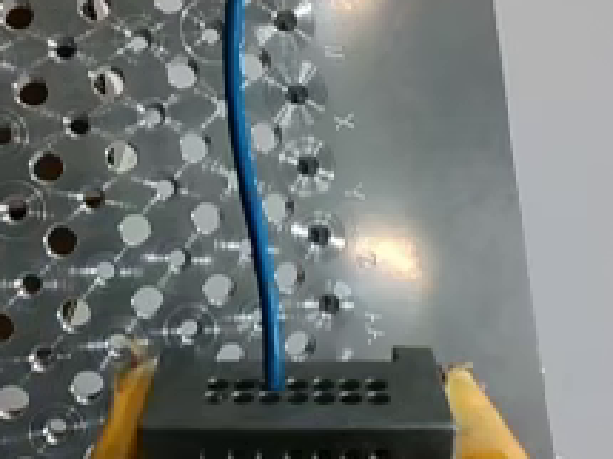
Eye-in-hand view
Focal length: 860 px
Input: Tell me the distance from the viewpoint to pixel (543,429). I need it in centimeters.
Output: Somewhere near 25.8 centimeters.
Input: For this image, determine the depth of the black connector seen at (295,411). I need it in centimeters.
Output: Roughly 10.6 centimeters.
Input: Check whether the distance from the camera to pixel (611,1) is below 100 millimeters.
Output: nope
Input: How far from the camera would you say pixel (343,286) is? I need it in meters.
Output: About 0.245 meters.
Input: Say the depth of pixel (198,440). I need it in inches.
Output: Roughly 4.0 inches.
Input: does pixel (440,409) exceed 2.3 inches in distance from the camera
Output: yep
